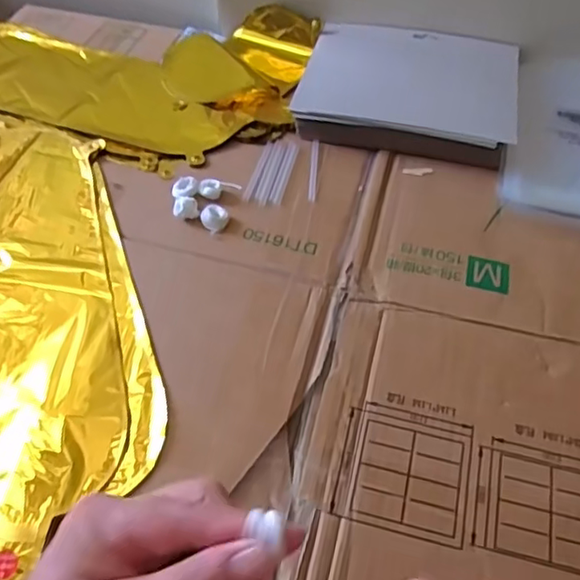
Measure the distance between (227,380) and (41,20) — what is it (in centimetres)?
58.1

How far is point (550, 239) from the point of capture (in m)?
0.504

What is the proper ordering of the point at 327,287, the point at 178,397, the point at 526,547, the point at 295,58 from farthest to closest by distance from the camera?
the point at 295,58 > the point at 327,287 > the point at 178,397 > the point at 526,547

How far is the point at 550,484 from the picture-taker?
37.9 cm

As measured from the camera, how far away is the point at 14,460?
0.381 metres

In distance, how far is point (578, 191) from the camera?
0.538m

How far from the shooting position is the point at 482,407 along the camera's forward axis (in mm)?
410

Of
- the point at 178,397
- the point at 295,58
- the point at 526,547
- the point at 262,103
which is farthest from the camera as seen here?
the point at 295,58

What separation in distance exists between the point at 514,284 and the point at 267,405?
0.223 meters

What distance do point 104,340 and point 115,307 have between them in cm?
3.1

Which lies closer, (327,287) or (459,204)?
(327,287)

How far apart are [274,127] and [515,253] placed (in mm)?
263

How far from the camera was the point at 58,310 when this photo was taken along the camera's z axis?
449mm

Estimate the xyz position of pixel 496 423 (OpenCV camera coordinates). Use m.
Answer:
(0.142, 0.092, 0.403)

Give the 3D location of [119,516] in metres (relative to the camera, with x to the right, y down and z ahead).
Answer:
(-0.064, 0.084, 0.220)

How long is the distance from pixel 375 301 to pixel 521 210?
0.172m

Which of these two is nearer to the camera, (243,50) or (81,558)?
(81,558)

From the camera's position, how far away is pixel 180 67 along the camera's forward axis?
25.32 inches

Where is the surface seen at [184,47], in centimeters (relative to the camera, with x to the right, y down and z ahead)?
(-11.9, -27.3, 66.3)

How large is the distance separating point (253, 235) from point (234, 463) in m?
0.201

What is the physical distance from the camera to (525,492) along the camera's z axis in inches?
14.81

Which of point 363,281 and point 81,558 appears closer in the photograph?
point 81,558

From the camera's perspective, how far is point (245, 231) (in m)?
0.508
